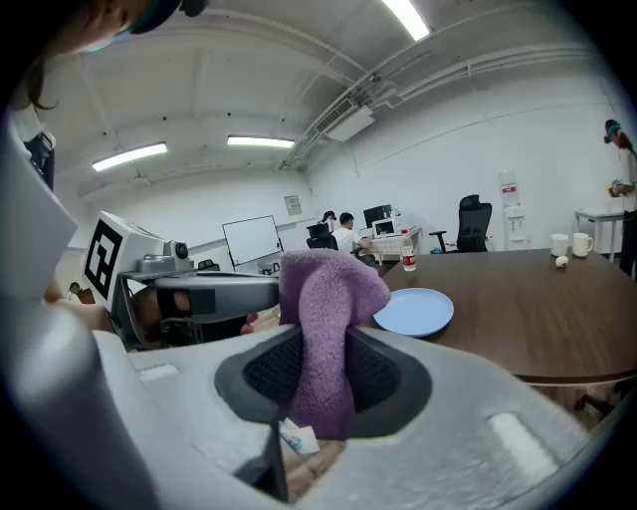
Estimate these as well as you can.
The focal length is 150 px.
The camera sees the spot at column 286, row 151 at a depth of 3.562 metres.
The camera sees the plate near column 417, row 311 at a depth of 0.437 metres.
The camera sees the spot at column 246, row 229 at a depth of 3.259 metres.
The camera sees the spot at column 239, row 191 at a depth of 3.440 metres.
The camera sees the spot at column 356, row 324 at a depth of 0.101 metres.
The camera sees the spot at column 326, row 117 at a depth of 2.338 metres.
